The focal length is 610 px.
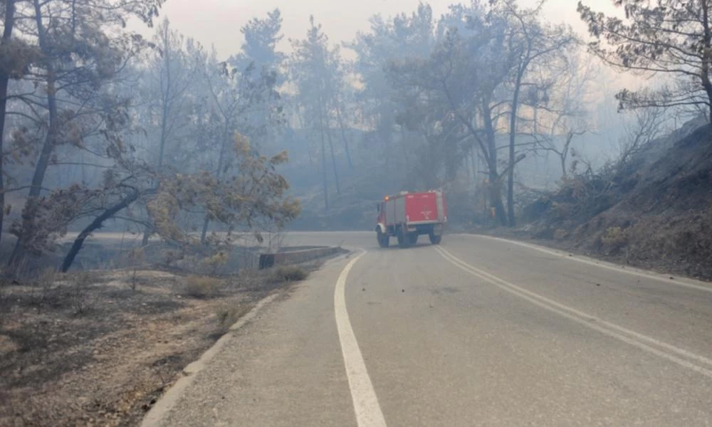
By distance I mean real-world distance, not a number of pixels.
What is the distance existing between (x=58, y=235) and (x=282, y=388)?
16.9m

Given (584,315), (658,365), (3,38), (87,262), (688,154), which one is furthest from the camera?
(87,262)

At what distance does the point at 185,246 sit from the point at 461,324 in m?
12.1

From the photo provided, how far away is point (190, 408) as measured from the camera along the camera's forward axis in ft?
16.6

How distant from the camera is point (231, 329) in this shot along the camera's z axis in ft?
28.5

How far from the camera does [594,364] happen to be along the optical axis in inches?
238

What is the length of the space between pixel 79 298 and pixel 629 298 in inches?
361

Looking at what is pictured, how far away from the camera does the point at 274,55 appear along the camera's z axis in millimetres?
72312

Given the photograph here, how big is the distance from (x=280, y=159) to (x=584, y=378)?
59.4ft

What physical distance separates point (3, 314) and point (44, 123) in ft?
50.7

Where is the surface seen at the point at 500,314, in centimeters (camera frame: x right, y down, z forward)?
(219, 152, 925)

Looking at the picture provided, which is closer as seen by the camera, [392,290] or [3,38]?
[392,290]

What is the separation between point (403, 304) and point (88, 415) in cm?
646

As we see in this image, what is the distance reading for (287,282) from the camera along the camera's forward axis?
16.5 m

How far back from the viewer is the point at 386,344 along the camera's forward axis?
735 centimetres

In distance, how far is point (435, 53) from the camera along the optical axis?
136 feet

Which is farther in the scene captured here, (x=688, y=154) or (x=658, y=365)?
(x=688, y=154)

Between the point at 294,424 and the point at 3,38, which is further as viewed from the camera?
the point at 3,38

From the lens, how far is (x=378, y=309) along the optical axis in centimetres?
1030

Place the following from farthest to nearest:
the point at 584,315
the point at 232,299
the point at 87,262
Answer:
the point at 87,262 → the point at 232,299 → the point at 584,315

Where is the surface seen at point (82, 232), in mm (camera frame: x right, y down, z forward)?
(-8896, 615, 19922)

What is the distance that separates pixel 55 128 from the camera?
21984mm

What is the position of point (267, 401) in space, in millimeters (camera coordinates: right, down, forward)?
(-758, 1604, 5227)
